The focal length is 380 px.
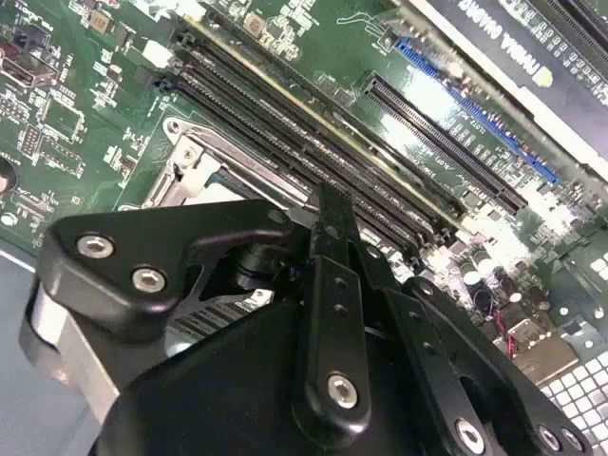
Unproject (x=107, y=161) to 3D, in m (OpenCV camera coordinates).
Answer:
(-0.097, -0.032, 0.185)

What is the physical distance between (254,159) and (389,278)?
0.300 ft

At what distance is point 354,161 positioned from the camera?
0.568ft

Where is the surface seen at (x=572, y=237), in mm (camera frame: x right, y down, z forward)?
(133, 6, 184)

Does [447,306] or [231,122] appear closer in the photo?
[447,306]

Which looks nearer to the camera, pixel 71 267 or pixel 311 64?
pixel 71 267

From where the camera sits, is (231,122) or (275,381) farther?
(231,122)

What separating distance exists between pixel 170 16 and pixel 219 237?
101 mm

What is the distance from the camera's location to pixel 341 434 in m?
0.060

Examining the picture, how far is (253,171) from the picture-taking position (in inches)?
7.04

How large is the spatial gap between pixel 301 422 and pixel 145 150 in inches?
6.17

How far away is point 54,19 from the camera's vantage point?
156mm

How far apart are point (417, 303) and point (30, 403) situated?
0.181 metres

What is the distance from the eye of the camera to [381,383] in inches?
3.13

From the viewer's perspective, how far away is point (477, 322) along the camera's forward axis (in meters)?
0.213

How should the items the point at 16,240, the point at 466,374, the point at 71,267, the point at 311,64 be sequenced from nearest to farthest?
the point at 71,267 → the point at 466,374 → the point at 311,64 → the point at 16,240

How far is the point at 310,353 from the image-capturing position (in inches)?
2.75

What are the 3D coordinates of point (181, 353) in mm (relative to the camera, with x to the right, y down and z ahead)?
(-22, 23, 67)

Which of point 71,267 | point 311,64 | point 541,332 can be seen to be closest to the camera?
point 71,267

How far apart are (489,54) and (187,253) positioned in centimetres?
8.3

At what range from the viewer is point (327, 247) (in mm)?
114

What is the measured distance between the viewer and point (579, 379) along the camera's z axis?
17.0 centimetres
